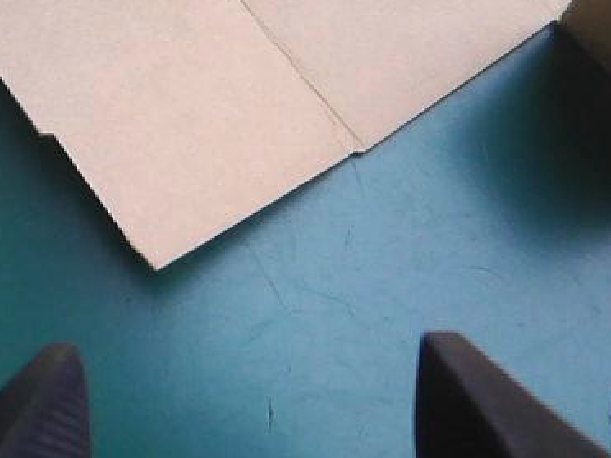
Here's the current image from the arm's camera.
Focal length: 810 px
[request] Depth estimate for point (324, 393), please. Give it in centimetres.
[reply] 29.4 centimetres
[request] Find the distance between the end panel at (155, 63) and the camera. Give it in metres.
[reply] 0.297 metres
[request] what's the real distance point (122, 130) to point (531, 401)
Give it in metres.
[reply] 0.208 metres
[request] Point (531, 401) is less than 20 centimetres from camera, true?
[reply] yes
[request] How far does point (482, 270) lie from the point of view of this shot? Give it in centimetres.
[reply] 31.2 centimetres
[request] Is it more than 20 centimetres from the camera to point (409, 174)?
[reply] yes
